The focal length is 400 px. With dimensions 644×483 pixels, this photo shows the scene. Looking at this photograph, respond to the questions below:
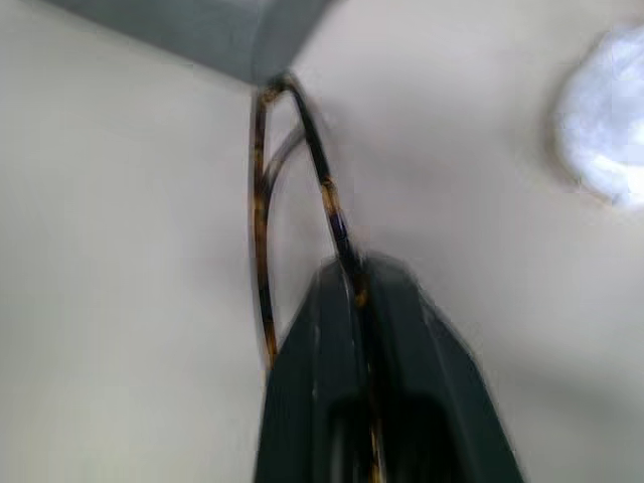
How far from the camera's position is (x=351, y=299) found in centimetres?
7.2

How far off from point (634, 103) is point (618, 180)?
0.082 ft

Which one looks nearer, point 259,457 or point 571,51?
point 259,457

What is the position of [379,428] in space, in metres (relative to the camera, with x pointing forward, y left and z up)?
(0.066, -0.011, -0.031)

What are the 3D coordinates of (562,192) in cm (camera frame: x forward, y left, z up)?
(13.3, -8.4, 1.7)

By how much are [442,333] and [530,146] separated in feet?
0.342

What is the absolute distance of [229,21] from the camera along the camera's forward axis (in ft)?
0.463

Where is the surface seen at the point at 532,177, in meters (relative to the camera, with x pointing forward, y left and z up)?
(0.135, -0.075, 0.022)

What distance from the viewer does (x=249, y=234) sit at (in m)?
0.122

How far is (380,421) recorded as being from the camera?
0.216ft

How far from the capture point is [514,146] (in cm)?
13.9

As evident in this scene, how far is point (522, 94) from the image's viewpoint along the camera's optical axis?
0.476ft

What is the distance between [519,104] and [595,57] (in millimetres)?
36

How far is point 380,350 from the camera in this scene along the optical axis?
0.217 ft

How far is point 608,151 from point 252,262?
12.3 centimetres

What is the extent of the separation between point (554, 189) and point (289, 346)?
0.115m

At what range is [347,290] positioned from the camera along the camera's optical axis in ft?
0.245

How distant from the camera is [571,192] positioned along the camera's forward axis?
133mm
